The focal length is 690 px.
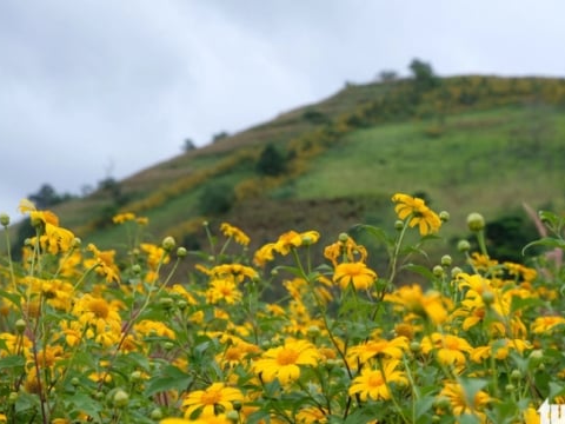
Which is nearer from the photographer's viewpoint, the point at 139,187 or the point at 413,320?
the point at 413,320

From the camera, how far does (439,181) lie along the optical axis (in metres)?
20.2

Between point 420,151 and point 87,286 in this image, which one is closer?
point 87,286

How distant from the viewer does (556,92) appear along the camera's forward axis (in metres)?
28.2

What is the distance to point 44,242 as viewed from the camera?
172 centimetres

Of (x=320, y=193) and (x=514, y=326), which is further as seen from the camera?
(x=320, y=193)

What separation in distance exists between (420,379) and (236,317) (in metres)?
1.57

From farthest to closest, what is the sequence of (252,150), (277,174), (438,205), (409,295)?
(252,150) → (277,174) → (438,205) → (409,295)

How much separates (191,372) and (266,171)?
876 inches

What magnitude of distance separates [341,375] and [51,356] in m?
0.65

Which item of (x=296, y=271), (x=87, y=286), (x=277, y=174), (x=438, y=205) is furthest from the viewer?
(x=277, y=174)

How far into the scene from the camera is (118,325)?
1.65 metres

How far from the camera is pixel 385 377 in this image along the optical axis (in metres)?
1.18

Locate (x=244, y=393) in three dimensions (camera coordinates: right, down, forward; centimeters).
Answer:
(-8, 38, 144)

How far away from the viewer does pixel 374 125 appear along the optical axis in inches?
1163

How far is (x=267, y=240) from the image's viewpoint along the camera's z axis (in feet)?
45.3

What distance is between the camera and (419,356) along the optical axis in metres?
1.60

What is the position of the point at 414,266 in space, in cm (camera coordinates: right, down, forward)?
(29, 12, 152)

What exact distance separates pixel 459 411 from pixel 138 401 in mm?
580

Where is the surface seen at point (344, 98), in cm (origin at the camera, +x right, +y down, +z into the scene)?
(362, -664, 4047)

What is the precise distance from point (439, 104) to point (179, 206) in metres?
14.1

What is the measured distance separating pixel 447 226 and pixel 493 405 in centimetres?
1537

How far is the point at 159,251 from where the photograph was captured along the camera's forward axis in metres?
3.32
